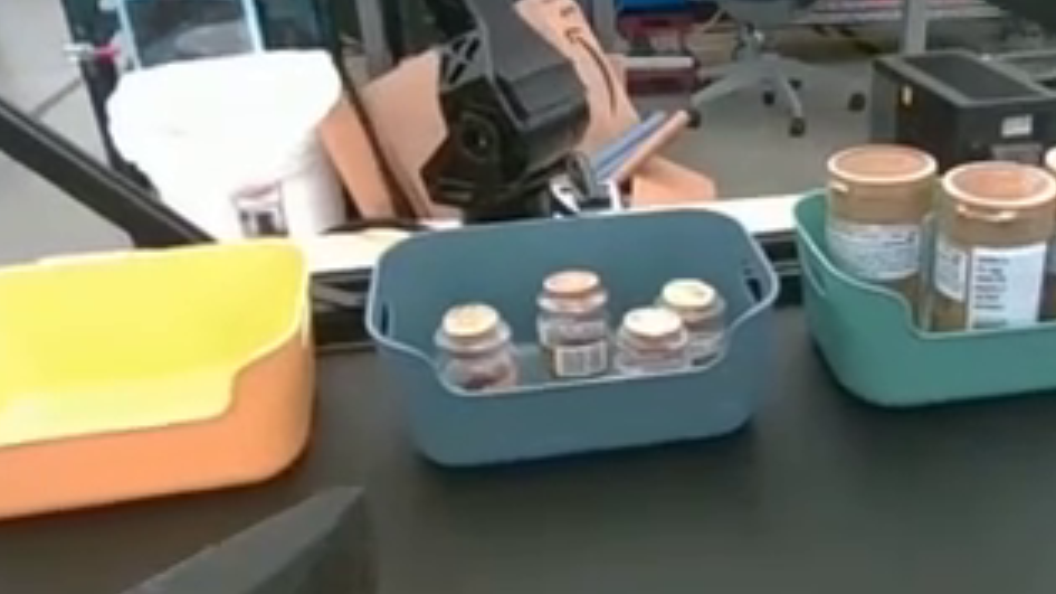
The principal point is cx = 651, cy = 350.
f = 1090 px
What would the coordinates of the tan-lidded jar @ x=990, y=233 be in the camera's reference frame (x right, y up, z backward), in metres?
(0.170, 0.059, -0.547)
